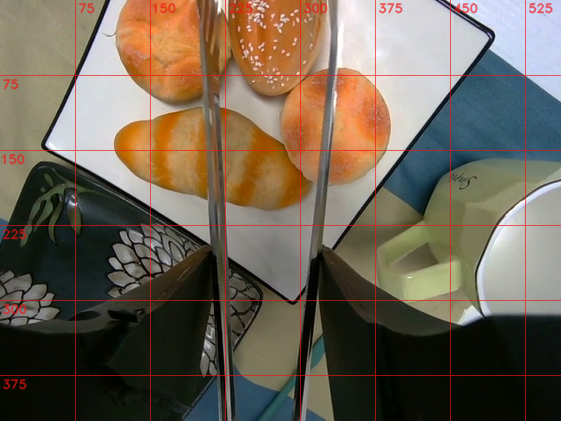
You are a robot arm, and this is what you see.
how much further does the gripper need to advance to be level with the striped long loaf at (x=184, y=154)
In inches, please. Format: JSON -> {"result_in": 3.1}
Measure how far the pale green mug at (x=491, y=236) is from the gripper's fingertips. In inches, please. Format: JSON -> {"result_in": 3.7}
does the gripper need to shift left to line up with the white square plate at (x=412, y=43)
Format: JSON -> {"result": false}
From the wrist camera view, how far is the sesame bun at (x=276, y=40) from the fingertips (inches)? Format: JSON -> {"result_in": 4.3}
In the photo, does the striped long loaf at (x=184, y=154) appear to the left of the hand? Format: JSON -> {"result": true}
